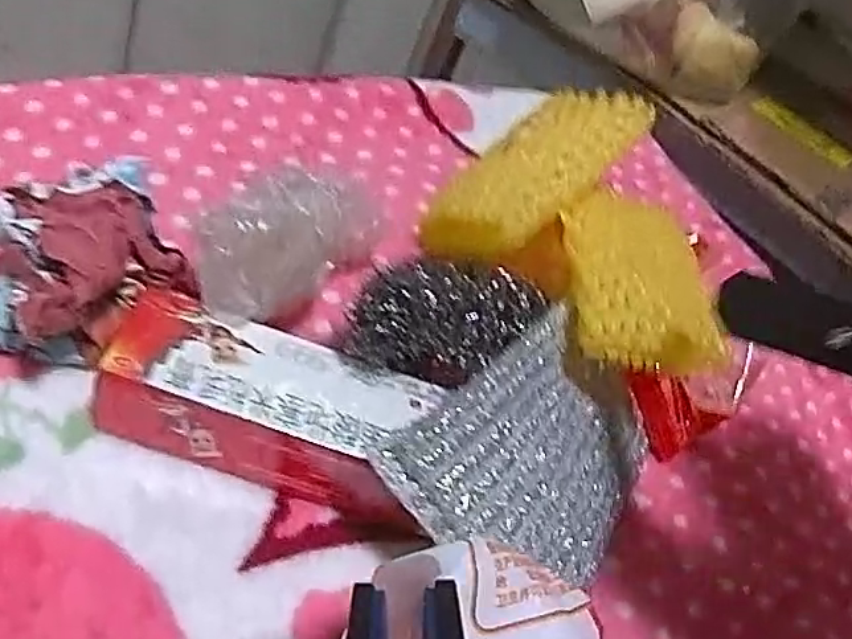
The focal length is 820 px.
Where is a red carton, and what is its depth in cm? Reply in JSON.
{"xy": [262, 405], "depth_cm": 22.8}
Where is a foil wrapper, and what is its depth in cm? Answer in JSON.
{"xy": [527, 458], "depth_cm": 22.9}
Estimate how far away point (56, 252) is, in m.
0.21
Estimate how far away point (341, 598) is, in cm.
22.4
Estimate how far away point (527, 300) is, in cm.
25.0
